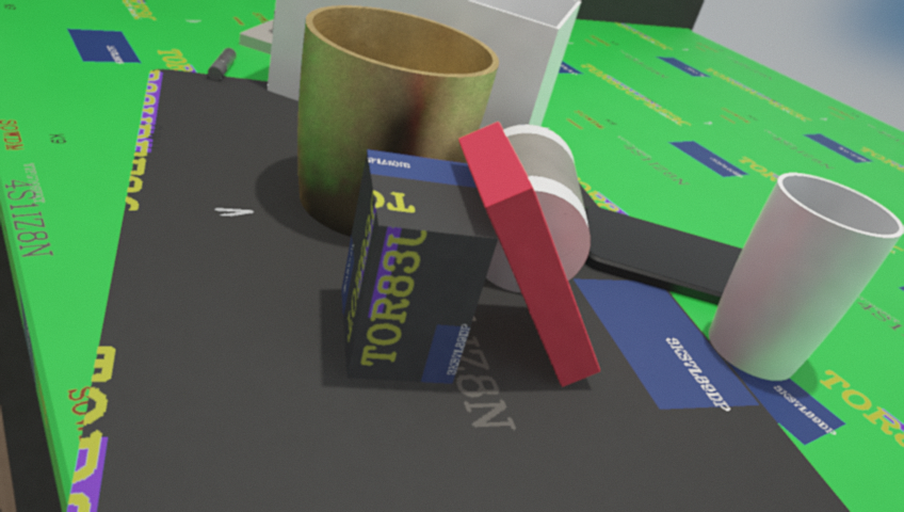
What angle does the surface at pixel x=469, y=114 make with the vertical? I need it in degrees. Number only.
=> 2
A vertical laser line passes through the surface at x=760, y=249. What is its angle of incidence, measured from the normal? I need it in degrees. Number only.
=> 88
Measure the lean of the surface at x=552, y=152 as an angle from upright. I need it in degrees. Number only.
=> 77
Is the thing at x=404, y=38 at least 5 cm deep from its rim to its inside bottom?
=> Yes
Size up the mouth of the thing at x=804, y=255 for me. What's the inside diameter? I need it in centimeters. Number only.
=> 5
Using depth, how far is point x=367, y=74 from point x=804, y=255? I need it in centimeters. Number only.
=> 21
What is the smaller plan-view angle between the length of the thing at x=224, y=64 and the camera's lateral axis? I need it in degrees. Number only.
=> 88
